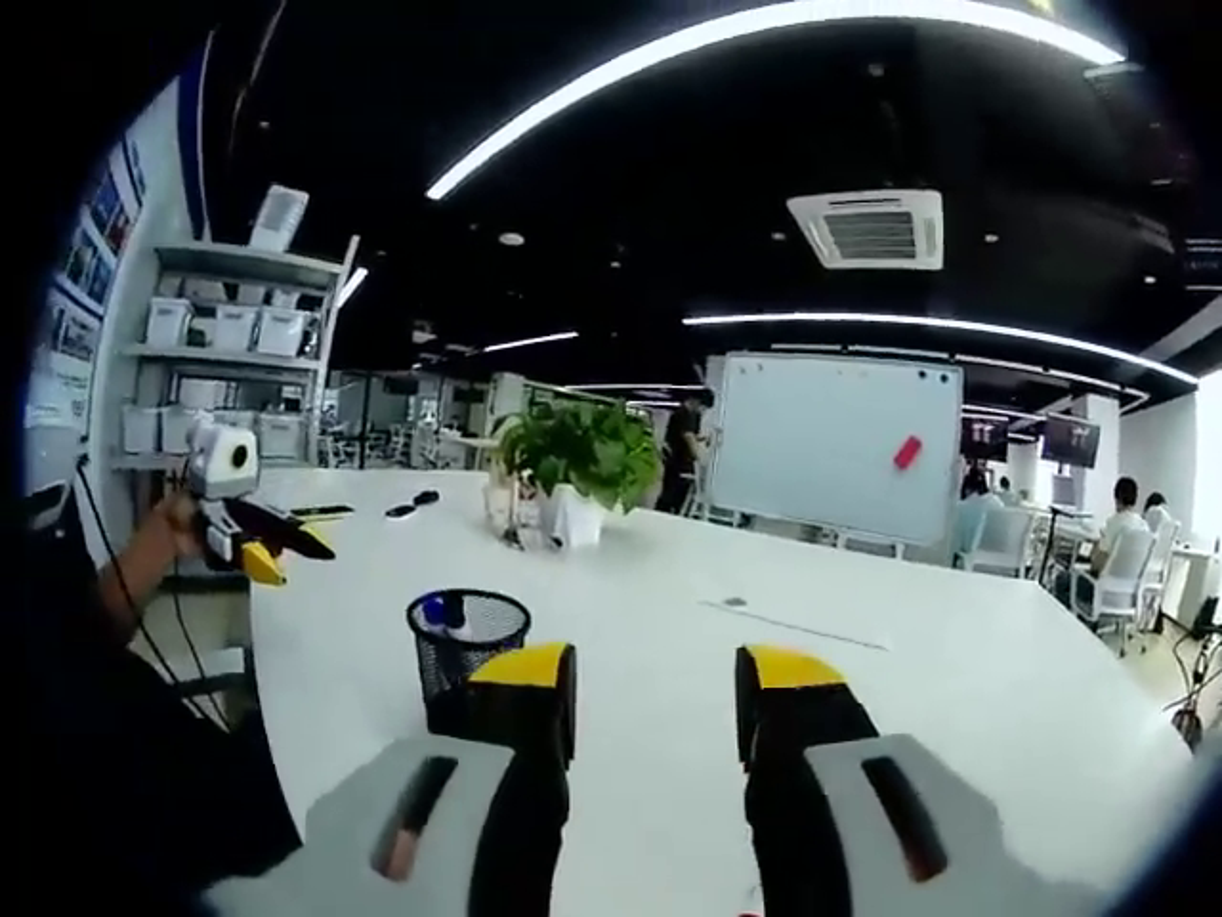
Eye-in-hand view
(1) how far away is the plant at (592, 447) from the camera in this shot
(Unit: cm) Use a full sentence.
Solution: The plant at (592, 447) has a depth from the camera of 76.4 cm.
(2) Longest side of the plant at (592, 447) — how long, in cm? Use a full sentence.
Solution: The longest visible dimension of the plant at (592, 447) is 35.7 cm.
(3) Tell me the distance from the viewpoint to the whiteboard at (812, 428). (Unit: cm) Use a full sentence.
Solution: The camera is separated from the whiteboard at (812, 428) by 132.4 cm.
